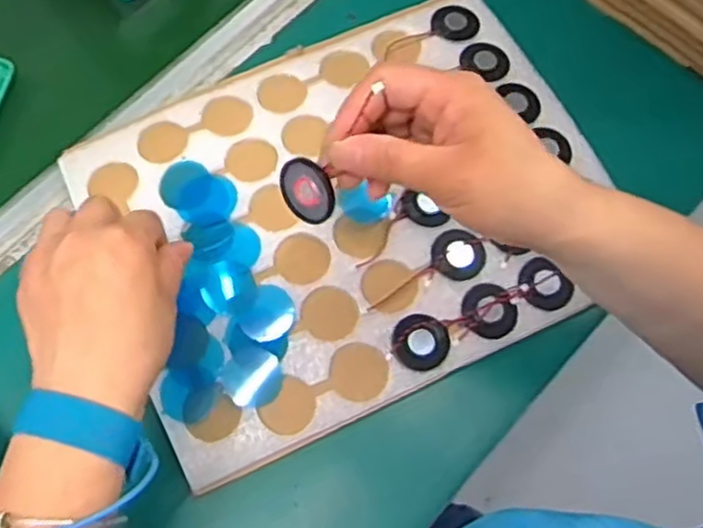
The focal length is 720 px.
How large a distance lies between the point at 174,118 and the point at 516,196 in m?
0.264

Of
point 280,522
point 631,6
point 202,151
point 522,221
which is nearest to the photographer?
point 522,221

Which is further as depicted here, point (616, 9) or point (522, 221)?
point (616, 9)

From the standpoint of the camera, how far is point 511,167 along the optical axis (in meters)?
0.321

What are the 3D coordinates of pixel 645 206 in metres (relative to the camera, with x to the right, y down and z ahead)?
(0.138, -0.027, 0.350)

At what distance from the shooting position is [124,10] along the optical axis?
53.9cm

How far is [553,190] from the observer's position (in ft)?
1.065

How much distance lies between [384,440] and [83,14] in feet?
1.252

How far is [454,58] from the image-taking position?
0.508 meters

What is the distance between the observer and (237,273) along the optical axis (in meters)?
0.446

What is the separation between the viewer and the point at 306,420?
42.4 centimetres

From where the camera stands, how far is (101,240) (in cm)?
32.6

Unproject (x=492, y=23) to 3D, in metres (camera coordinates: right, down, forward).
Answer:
(0.100, -0.171, 0.522)

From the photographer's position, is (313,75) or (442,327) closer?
(442,327)

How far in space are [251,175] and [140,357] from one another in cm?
18.1

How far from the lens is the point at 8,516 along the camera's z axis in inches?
11.49

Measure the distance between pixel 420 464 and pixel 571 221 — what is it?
186 mm

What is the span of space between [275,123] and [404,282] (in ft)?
0.462

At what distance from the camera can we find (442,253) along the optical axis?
17.79 inches

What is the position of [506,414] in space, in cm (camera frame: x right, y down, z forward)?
(9.4, 9.2, 44.6)

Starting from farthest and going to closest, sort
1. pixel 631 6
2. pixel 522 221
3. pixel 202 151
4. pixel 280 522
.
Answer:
pixel 631 6 → pixel 202 151 → pixel 280 522 → pixel 522 221

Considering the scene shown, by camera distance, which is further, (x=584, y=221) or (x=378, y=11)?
(x=378, y=11)

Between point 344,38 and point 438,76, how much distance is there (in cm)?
20.6
